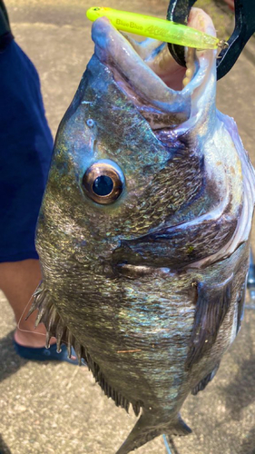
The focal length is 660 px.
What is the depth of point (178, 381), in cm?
47.1
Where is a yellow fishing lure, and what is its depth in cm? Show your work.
Pixel: (154, 28)
Endpoints: (87, 10), (218, 44)
Size in pixels = sqrt((218 - 87)^2 + (44 - 10)^2) = 135 px
Physical size: about 7.0 cm
Distance = focal length * physical size / size in pixels = 660 * 7.0 / 135 = 34.2 cm
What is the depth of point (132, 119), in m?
0.360
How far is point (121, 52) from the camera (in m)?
0.348
